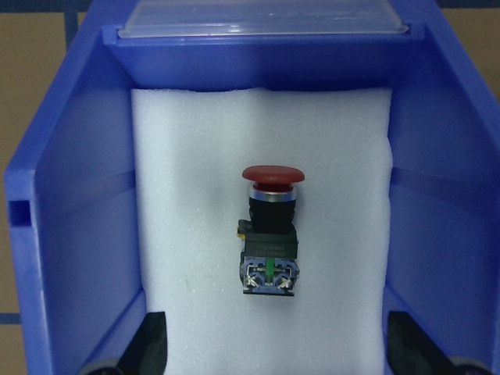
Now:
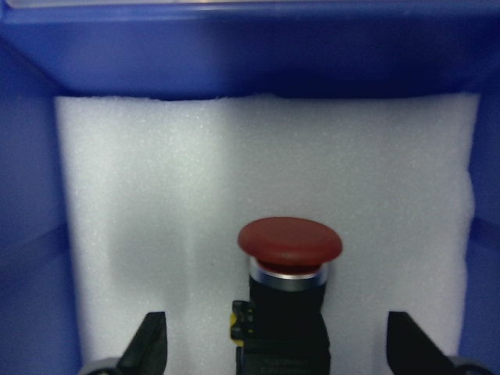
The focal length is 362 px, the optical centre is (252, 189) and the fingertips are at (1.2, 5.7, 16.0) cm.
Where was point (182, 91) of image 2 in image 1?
[209, 86]
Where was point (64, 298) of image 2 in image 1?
[131, 217]
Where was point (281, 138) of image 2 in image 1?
[270, 116]
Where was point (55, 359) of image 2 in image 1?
[124, 257]
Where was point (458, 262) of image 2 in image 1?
[384, 197]
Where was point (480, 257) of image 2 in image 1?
[398, 194]
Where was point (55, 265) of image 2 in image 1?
[127, 194]
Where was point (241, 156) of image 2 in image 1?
[244, 127]
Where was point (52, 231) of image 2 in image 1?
[126, 173]
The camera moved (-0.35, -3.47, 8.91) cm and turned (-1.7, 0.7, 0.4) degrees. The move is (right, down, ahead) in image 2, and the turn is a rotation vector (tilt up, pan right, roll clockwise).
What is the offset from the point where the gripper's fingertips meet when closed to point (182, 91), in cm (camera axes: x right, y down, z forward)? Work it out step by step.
Same point in image 1: (209, 86)
Lens distortion: small, but the parallax is too slight for a reliable depth
Depth by eye ≈ 14.6 cm
Right of the camera = (x - centre x) * depth / focal length = (182 - 252) * 14.6 / 362 = -2.8 cm
Down from the camera = (y - centre y) * depth / focal length = (91 - 189) * 14.6 / 362 = -4.0 cm
From the fingertips = (right, down, depth) - fingertips = (-2.8, -4.0, 14.6) - (1.2, 5.7, 16.0) = (-4.0, -9.7, -1.4) cm
Between the fingers? no
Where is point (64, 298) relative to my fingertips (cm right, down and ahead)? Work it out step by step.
Same point in image 1: (131, 217)
Lens distortion: small
Without the rotation = (131, 217) rotated by (1.7, -0.7, -0.4) degrees = (126, 207)
Shift in y = 207 - 298 = -91 px
Pixels from centre = 207 - 189 = 18 px
Depth = (focal length * move down - pixels from centre * move ahead) / shift = (362 * (-3.47) - 18 * 8.91) / (-91) = (-1256.14 - 160.38) / (-91) = -1416.52 / (-91) = 15.6 cm
Right of the camera = (x - centre x) * depth / focal length = (64 - 252) * 15.6 / 362 = -8.1 cm
Down from the camera = (y - centre y) * depth / focal length = (298 - 189) * 15.6 / 362 = 4.7 cm
From the fingertips = (right, down, depth) - fingertips = (-8.1, 4.7, 15.6) - (1.2, 5.7, 16.0) = (-9.3, -1.0, -0.4) cm
Between the fingers? no
